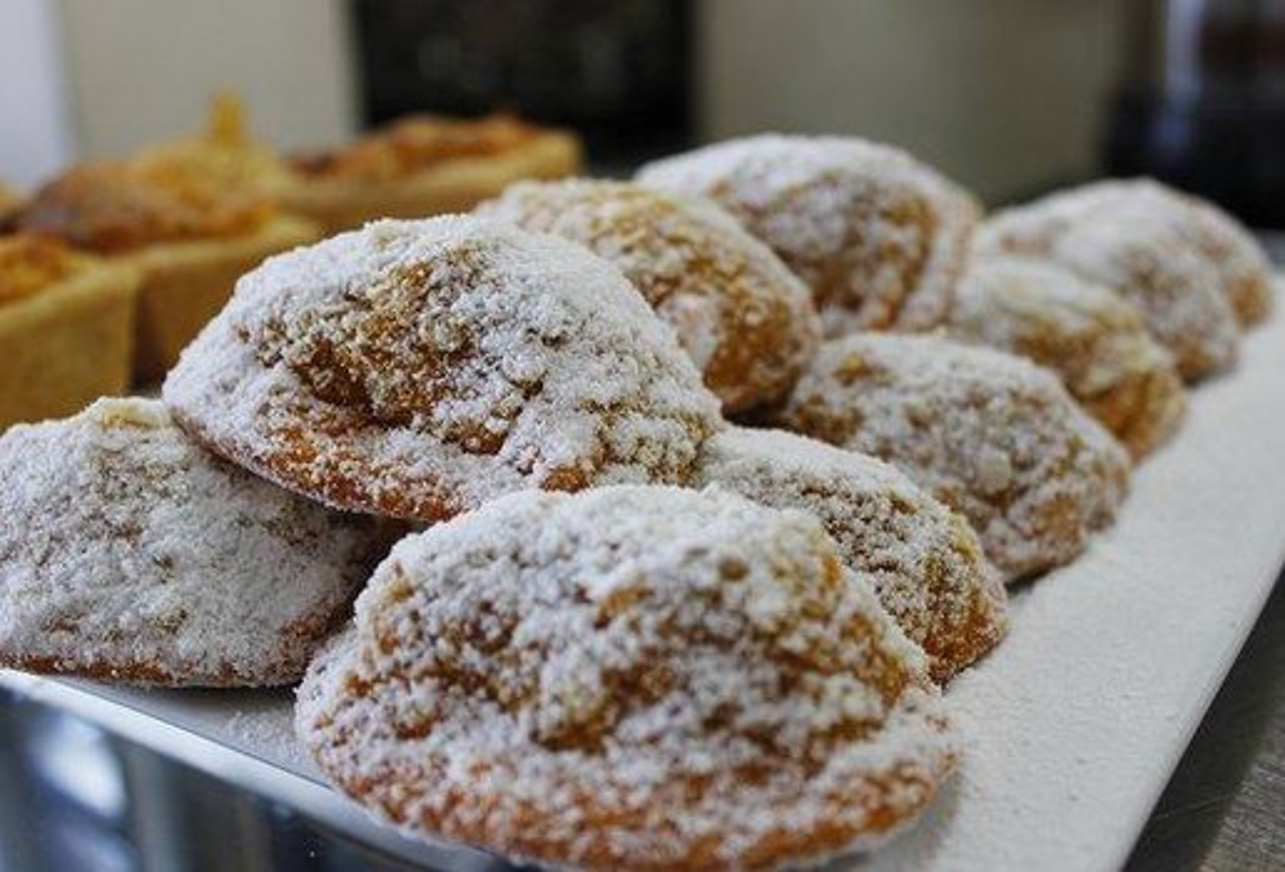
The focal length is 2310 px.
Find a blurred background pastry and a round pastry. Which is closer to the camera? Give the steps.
Blurred background pastry: pixel (972, 439), depth ≈ 43.4 cm
Round pastry: pixel (439, 372), depth ≈ 38.1 cm
Compare the depths: 38.1 < 43.4
Answer: round pastry
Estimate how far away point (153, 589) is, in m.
0.38
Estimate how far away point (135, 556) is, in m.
0.39
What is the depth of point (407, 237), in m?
0.39
